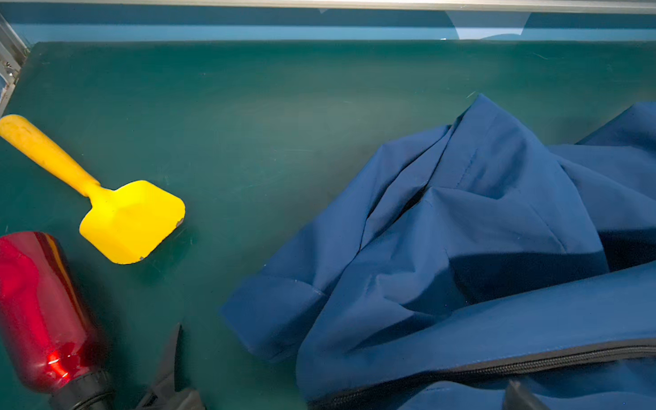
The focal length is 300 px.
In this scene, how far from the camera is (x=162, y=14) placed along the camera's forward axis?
428mm

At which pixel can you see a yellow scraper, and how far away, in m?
[112,203], 0.286 m

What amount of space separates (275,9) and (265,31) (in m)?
0.032

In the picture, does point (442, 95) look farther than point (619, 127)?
Yes

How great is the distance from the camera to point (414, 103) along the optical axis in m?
0.408

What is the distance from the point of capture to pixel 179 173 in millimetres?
327

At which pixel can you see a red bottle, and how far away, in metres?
(37,310), 0.217 metres

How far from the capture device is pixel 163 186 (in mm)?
318

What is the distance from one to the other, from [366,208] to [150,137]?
0.863ft

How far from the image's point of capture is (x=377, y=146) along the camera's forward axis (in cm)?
36.2

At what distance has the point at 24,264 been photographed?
0.769ft

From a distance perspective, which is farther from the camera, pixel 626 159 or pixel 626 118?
pixel 626 118

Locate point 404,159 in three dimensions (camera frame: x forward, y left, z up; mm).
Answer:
(251, -65, 35)

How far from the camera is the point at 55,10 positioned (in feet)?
1.343

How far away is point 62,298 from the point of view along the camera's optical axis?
0.746 ft

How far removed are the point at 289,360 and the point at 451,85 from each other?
1.311ft

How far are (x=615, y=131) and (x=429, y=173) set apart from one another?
236 millimetres

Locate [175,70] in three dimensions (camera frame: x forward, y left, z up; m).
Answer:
(0.411, 0.192, 0.158)

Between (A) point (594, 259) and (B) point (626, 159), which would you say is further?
(B) point (626, 159)
